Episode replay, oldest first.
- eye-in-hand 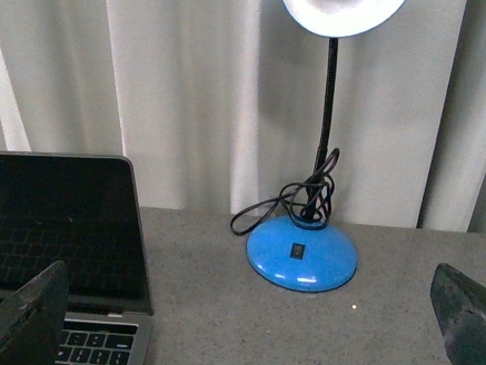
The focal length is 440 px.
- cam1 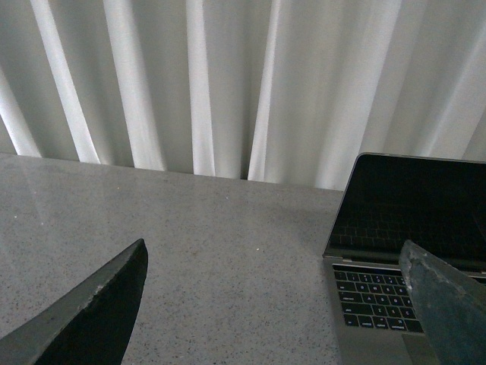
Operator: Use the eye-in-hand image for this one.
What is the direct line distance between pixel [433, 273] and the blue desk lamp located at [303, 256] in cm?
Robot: roughly 16.5 cm
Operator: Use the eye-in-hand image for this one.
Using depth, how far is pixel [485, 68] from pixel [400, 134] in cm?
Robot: roughly 11.5 cm
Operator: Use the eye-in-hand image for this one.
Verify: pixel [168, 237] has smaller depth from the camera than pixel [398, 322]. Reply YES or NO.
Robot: NO
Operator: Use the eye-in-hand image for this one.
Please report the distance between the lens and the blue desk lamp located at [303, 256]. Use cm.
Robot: roughly 53.3 cm
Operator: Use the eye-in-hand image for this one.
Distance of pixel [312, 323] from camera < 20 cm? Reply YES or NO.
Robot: NO
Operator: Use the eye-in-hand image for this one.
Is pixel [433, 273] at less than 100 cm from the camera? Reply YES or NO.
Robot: YES
